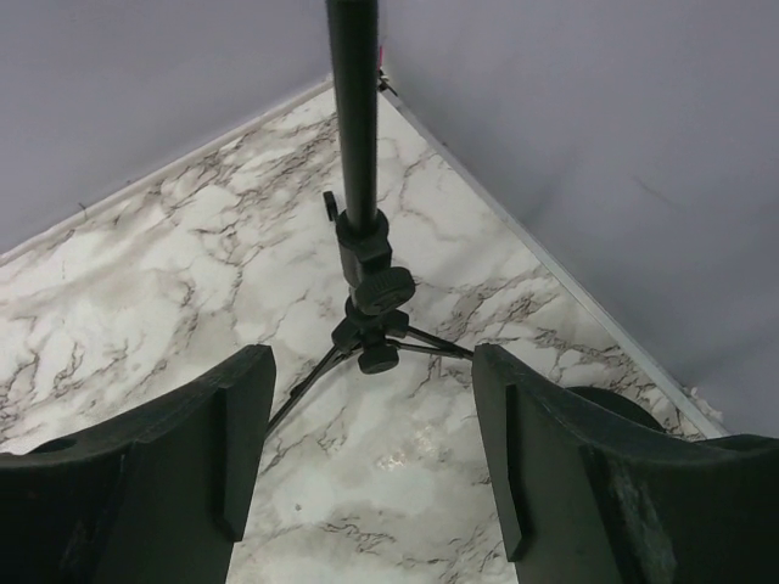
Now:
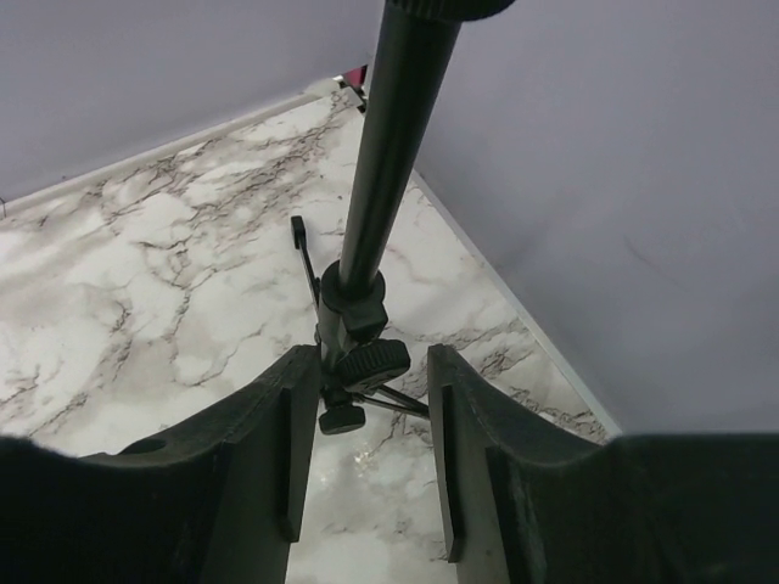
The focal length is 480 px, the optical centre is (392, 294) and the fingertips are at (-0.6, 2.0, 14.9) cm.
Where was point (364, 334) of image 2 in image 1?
[375, 265]
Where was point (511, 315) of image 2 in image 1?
[535, 263]
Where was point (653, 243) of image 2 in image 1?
[657, 175]
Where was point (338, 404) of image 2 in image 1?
[373, 345]
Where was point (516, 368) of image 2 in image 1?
[543, 310]
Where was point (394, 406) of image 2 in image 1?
[428, 349]
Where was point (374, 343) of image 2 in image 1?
[383, 271]
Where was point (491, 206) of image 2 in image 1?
[507, 162]
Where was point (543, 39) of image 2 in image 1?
out of view
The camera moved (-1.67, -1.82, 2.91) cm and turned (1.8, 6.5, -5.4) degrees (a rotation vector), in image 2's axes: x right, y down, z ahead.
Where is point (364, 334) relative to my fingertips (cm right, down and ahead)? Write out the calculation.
In image 1: (375, 265)
Lens distortion: small
Corrected for the turn = (375, 265) rotated by (-1.8, -6.5, 5.4) degrees = (322, 276)
Shift in y = 276 - 334 = -58 px
Pixels from centre = 276 - 294 = -18 px
Depth = (focal length * move down - pixels from centre * move ahead) / shift = (480 * (-1.82) - (-18) * 2.91) / (-58) = (-873.6 - (-52.38)) / (-58) = -821.22 / (-58) = 14.2 cm
Right of the camera = (x - centre x) * depth / focal length = (364 - 392) * 14.2 / 480 = -0.8 cm
Down from the camera = (y - centre y) * depth / focal length = (334 - 294) * 14.2 / 480 = 1.2 cm
Offset = (right, down, depth) - fingertips = (-0.8, 1.2, 14.2) - (-0.6, 2.0, 14.9) = (-0.2, -0.8, -0.7) cm
Between the fingers? maybe
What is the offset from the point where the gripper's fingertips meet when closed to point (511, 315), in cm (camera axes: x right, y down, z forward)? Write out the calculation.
In image 1: (535, 263)
Lens distortion: small
Corrected for the turn = (535, 263) rotated by (-1.8, -6.5, 5.4) degrees = (479, 289)
Shift in x = 479 - 511 = -32 px
Pixels from centre = 479 - 392 = 87 px
Depth = (focal length * move right - pixels from centre * move ahead) / shift = (480 * (-1.67) - 87 * 2.91) / (-32) = (-801.6 - 253.17) / (-32) = -1054.77 / (-32) = 33.0 cm
Right of the camera = (x - centre x) * depth / focal length = (511 - 392) * 33.0 / 480 = 8.2 cm
Down from the camera = (y - centre y) * depth / focal length = (315 - 294) * 33.0 / 480 = 1.4 cm
Offset = (right, down, depth) - fingertips = (8.2, 1.4, 33.0) - (-0.6, 2.0, 14.9) = (8.8, -0.6, 18.1) cm
Between the fingers? no
